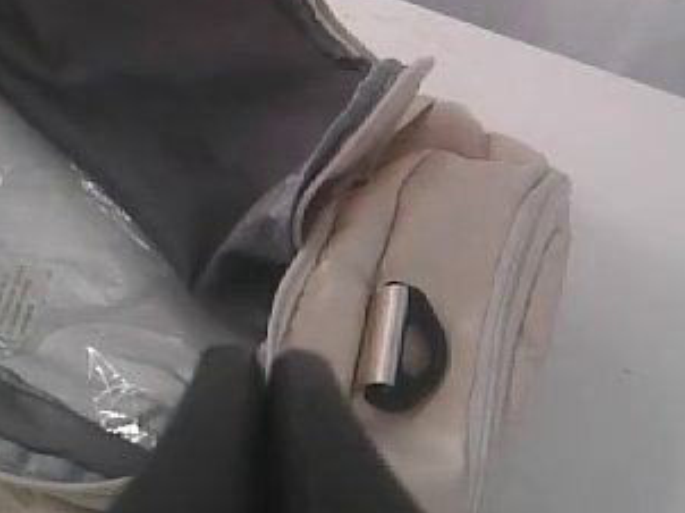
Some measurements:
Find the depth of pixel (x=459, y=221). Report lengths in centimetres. 45.2 cm
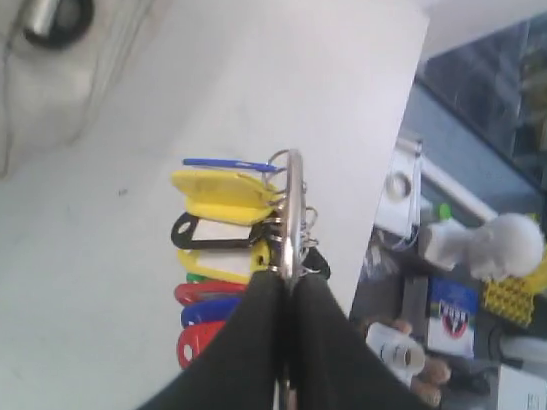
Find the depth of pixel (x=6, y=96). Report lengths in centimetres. 24.4 cm
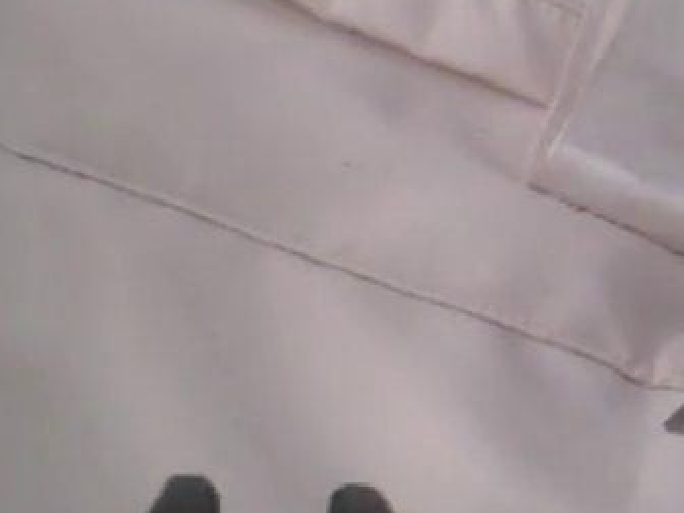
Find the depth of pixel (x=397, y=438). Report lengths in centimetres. 23.9 cm
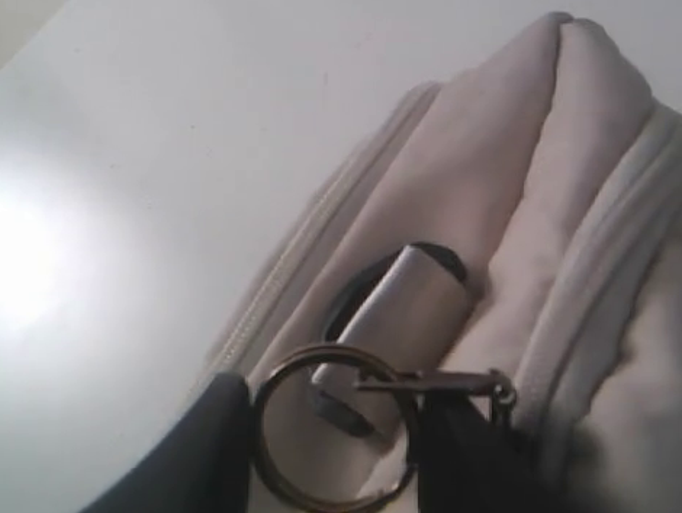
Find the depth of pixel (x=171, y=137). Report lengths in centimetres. 59.5 cm
